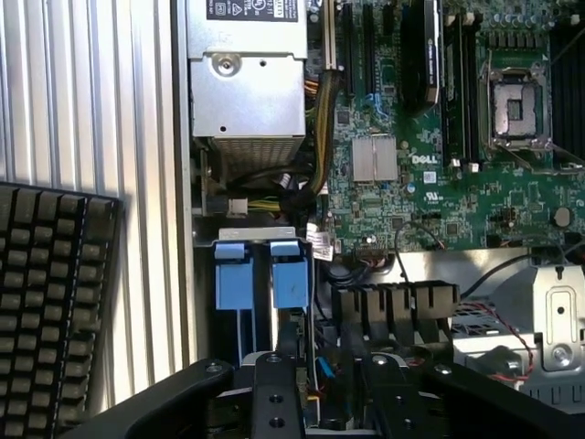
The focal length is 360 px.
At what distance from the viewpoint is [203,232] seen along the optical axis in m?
0.22

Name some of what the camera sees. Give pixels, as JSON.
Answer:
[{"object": "nearby red-and-black wires", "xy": [521, 344]}]

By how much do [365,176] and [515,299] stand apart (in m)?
0.17

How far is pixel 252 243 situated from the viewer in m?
0.22

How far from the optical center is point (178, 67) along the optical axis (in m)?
0.19

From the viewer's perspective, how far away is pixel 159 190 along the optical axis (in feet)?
1.19

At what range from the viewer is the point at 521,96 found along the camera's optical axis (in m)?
0.37

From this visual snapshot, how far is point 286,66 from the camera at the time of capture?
7.97 inches

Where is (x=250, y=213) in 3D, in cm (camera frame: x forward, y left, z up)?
(28.4, 3.2, 0.8)

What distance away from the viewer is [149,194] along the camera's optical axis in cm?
36.1

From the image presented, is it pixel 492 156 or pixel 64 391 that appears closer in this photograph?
pixel 64 391

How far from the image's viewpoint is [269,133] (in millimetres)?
202

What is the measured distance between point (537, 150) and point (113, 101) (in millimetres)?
441

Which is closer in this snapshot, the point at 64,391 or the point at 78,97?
the point at 64,391

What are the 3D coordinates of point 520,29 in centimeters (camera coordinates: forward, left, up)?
(37.4, -24.0, 20.4)

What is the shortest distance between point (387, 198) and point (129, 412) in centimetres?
31.8

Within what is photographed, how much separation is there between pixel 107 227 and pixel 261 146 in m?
0.19

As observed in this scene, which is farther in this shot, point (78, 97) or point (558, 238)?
point (558, 238)
